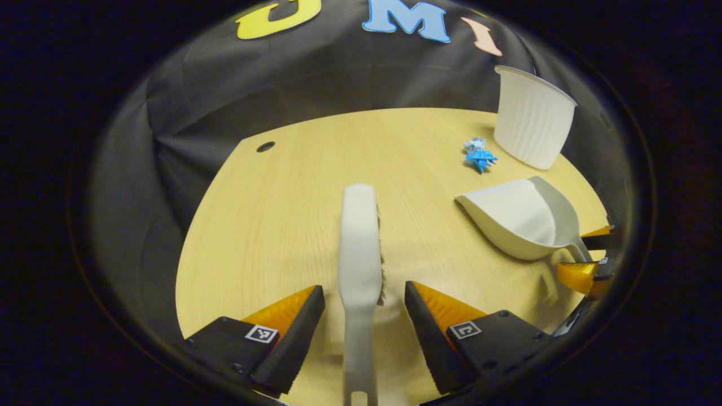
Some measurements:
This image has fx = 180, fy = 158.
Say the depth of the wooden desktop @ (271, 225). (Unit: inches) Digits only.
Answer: 9.1
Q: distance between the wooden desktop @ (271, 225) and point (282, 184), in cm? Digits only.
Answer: 9.2
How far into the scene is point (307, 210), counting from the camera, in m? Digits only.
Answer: 0.244
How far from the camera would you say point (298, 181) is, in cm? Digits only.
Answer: 28.6
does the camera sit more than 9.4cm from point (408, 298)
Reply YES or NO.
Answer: YES
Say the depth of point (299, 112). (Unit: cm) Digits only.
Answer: 46.1
